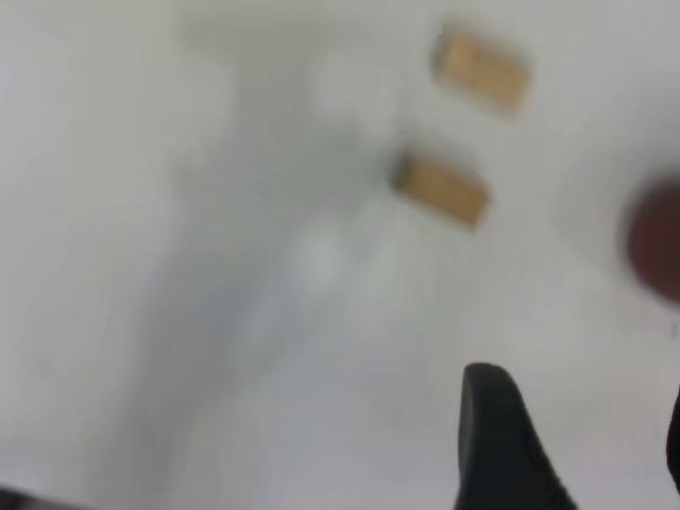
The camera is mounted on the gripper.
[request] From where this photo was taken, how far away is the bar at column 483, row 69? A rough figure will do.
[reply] 47 centimetres
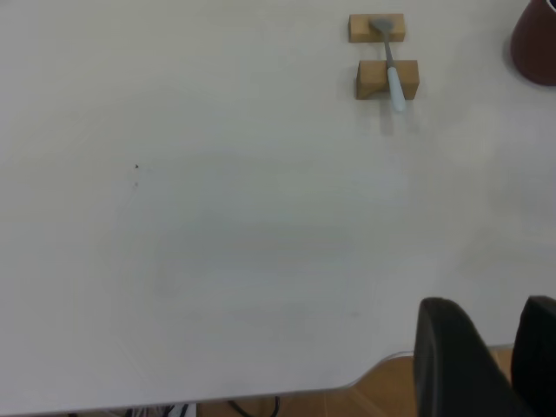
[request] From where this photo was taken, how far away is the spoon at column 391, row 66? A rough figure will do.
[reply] 57 centimetres
